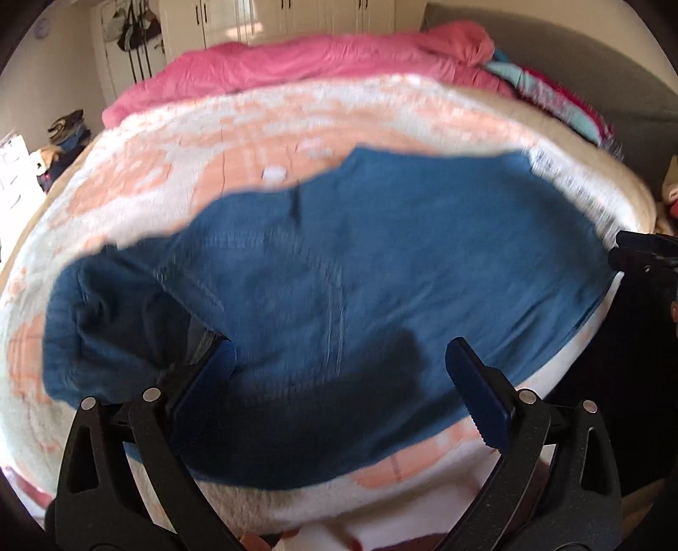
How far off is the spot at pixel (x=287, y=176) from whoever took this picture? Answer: Depth: 0.239 meters.
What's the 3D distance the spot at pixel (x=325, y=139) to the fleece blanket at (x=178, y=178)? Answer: roughly 0.185 meters
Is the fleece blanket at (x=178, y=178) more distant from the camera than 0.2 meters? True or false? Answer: True.
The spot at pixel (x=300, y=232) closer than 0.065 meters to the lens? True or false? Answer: False.
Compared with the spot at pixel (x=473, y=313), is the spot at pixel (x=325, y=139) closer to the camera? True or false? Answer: False.
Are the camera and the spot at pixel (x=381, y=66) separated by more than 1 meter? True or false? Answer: False.
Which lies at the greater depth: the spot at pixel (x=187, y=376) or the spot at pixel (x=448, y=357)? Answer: Farther: the spot at pixel (x=448, y=357)
